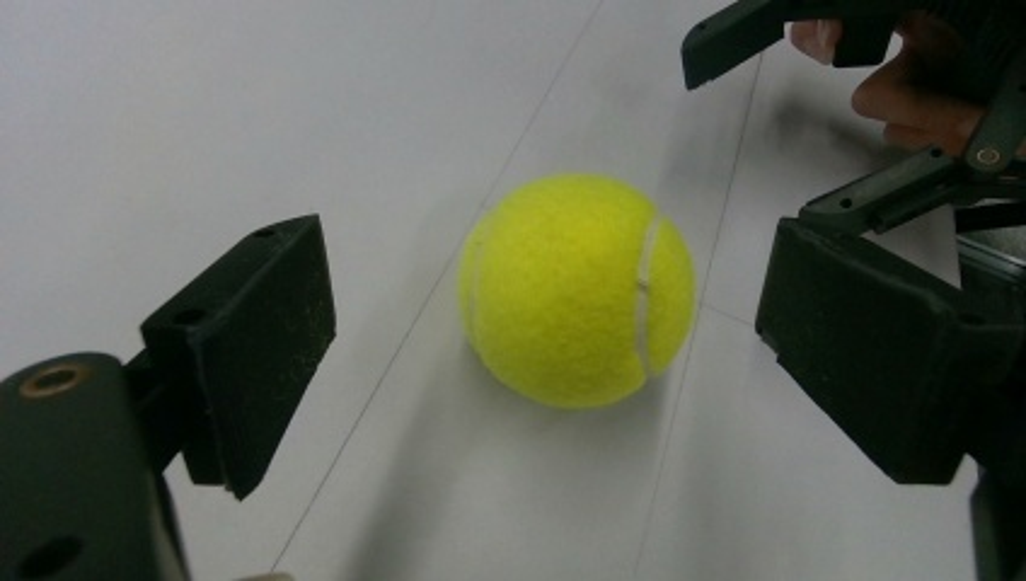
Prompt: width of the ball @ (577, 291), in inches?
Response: 2.4 inches.

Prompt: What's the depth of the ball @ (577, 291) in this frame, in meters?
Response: 0.122 meters.

